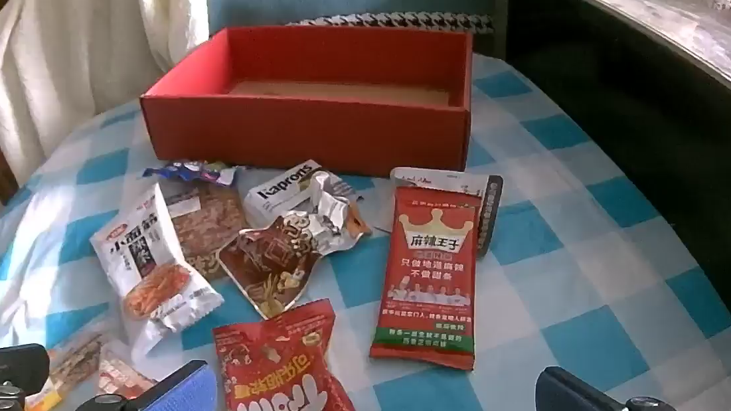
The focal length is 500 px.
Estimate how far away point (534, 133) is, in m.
0.455
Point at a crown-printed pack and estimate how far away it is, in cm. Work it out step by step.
Position in the image: (431, 272)
Endpoints: (386, 270), (474, 282)
Apparent size = sqrt((474 - 386)^2 + (282 - 270)^2) = 89 px
Real size: about 5.7 cm
Distance = focal length * real size / apparent size = 500 * 5.7 / 89 = 32.0 cm
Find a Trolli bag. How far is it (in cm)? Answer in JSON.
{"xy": [288, 398], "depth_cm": 26.6}
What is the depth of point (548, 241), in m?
0.352
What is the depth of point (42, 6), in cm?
45.3
